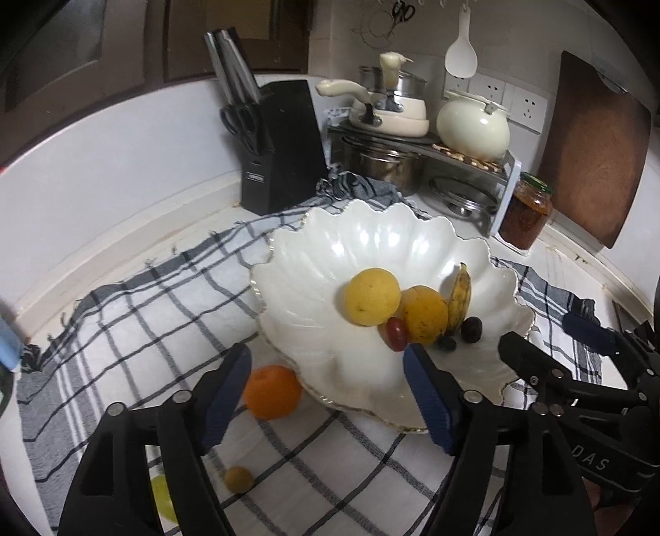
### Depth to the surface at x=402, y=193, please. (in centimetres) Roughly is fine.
approximately 51 cm

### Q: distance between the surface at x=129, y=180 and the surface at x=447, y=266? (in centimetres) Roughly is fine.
approximately 49 cm

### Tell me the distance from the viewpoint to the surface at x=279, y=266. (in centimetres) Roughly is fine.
approximately 25 cm

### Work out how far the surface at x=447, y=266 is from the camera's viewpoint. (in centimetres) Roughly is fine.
approximately 31 cm

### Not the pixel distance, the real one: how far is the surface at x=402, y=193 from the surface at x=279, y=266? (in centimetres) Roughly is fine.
approximately 37 cm

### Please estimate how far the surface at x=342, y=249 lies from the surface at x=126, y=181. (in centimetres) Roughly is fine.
approximately 35 cm

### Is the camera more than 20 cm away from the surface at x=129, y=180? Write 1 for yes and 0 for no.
1

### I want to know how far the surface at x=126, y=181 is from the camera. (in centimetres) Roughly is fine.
approximately 28 cm

